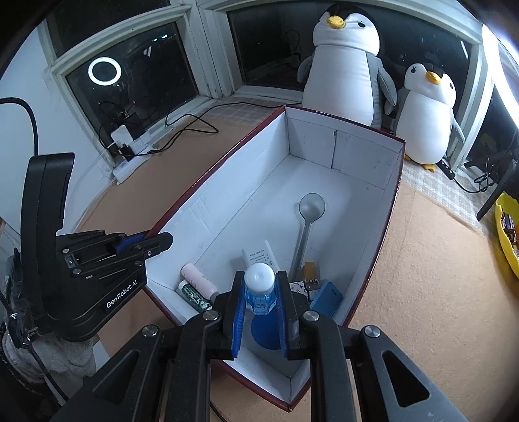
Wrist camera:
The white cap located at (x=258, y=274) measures 0.6 inches across.
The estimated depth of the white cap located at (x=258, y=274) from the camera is 3.9 inches.
